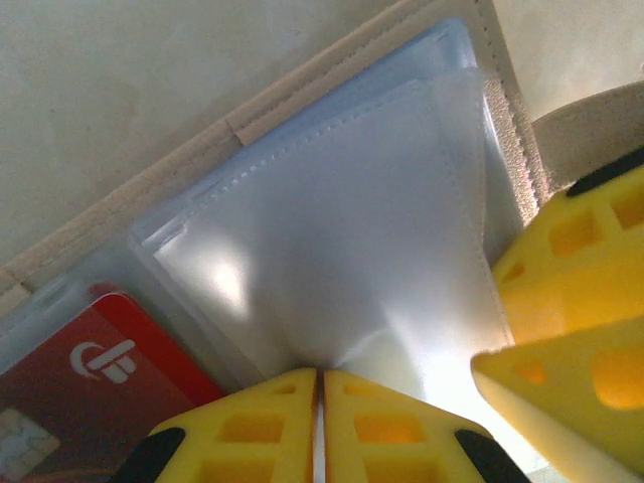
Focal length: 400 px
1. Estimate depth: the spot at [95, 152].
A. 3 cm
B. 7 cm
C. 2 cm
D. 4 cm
B.
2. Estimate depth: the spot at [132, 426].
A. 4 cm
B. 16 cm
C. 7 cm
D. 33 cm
C.
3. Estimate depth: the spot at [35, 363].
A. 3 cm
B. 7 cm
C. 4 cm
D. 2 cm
B.
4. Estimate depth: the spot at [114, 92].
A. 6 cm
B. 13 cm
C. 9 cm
A.
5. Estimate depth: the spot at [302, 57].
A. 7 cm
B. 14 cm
A.
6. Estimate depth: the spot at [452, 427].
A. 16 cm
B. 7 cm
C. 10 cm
B.
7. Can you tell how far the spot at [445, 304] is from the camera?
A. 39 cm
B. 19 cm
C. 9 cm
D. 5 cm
C.
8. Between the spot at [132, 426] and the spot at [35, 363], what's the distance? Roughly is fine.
2 cm
